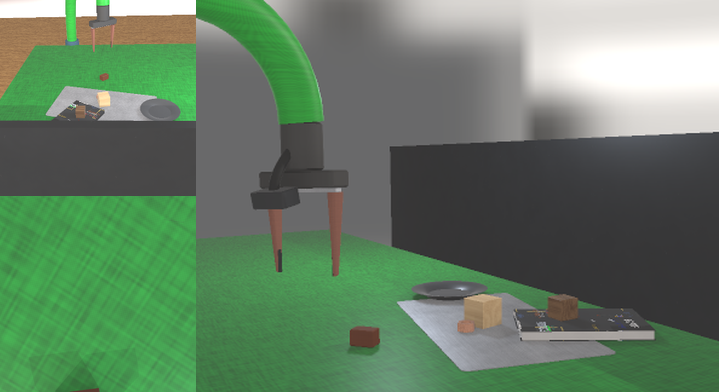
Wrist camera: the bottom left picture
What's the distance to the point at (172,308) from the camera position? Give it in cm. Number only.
21.3
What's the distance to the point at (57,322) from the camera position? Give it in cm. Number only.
22.7
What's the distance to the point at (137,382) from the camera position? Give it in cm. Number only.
22.7
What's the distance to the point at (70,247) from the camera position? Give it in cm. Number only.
21.6
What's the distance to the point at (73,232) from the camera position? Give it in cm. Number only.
21.4
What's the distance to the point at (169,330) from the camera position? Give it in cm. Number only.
21.7
